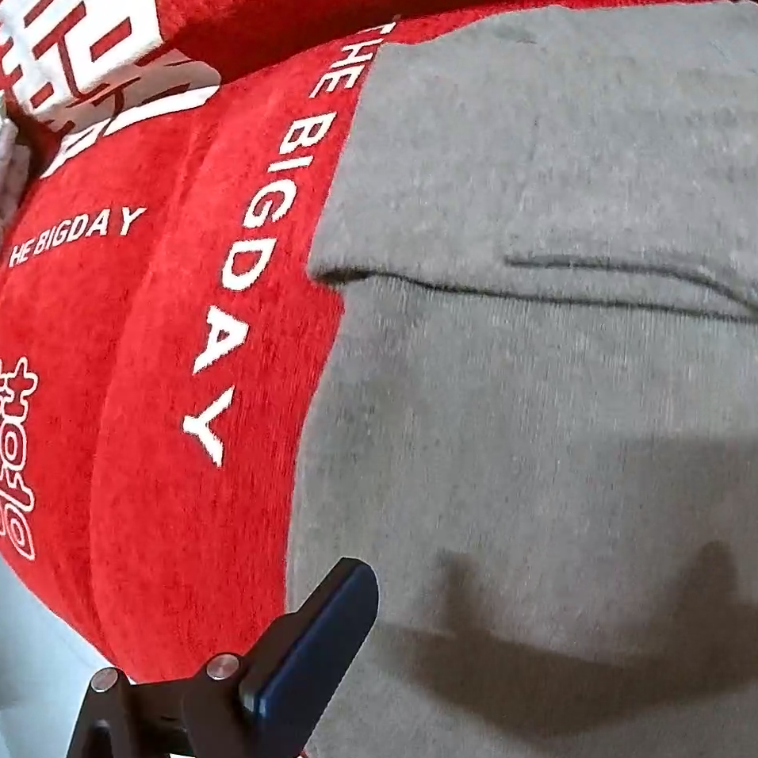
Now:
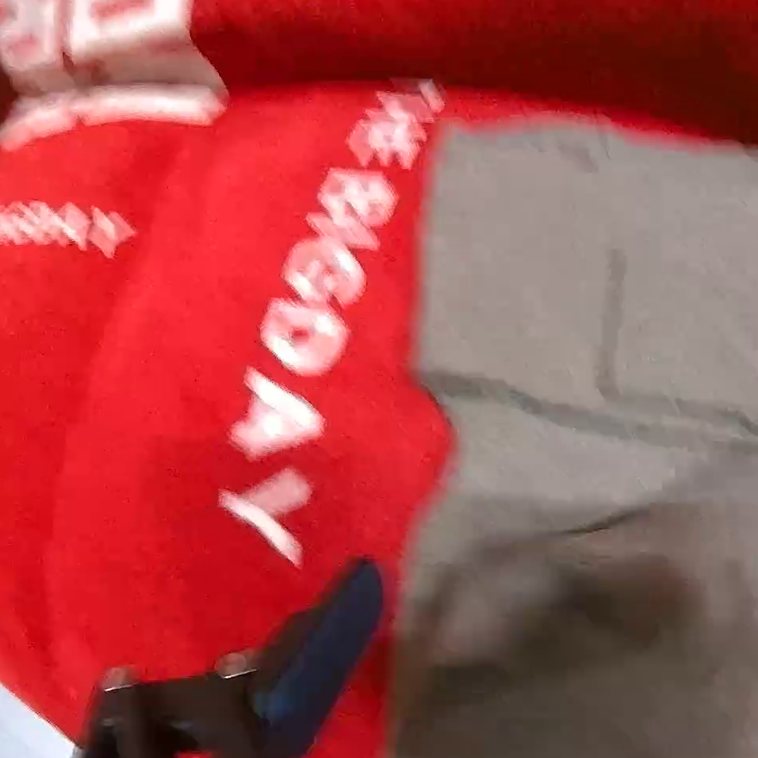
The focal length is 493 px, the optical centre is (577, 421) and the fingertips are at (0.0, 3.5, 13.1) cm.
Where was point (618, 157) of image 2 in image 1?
[553, 27]
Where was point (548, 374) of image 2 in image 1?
[442, 250]
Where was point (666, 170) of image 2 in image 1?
[614, 29]
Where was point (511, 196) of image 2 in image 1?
[429, 87]
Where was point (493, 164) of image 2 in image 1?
[419, 65]
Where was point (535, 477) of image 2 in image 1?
[424, 354]
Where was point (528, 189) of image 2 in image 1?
[448, 76]
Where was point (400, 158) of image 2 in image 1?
[347, 89]
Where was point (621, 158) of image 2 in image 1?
[557, 28]
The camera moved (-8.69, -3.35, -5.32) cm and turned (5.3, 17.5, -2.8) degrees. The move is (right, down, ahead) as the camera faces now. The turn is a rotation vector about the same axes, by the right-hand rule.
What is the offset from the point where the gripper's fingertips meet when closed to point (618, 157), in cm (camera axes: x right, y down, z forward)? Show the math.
Match in image 1: (553, 27)
Lens distortion: large, but it mostly cancels out here
Without the rotation = (553, 27) rotated by (-5.3, -17.5, 2.8) degrees = (421, 74)
Parallax in x = 421 - 618 = -197 px
Pixels from centre = 421 - 577 = -156 px
Depth = (focal length * move right - pixels from centre * move ahead) / parallax = (493 * (-8.69) - (-156) * (-5.32)) / (-197) = (-4284.17 - 829.92) / (-197) = -5114.09 / (-197) = 26.0 cm
Right of the camera ≈ 2.4 cm
Down from the camera ≈ -15.6 cm
Offset = (right, down, depth) - fingertips = (2.4, -15.6, 26.0) - (0.0, 3.5, 13.1) = (2.4, -19.1, 12.9) cm
Between the fingers? no
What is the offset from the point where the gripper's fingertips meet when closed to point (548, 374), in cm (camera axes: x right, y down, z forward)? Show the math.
Match in image 1: (442, 250)
Lens distortion: large, but it mostly cancels out here
Without the rotation = (442, 250) rotated by (-5.3, -17.5, 2.8) degrees = (276, 269)
Parallax in x = 276 - 548 = -272 px
Pixels from centre = 276 - 577 = -301 px
Depth = (focal length * move right - pixels from centre * move ahead) / parallax = (493 * (-8.69) - (-301) * (-5.32)) / (-272) = (-4284.17 - 1601.32) / (-272) = -5885.49 / (-272) = 21.6 cm
Right of the camera = (x - centre x) * depth / focal length = (548 - 577) * 21.6 / 493 = -1.3 cm
Down from the camera = (y - centre y) * depth / focal length = (374 - 421) * 21.6 / 493 = -2.1 cm
Offset = (right, down, depth) - fingertips = (-1.3, -2.1, 21.6) - (0.0, 3.5, 13.1) = (-1.3, -5.6, 8.5) cm
Between the fingers? no
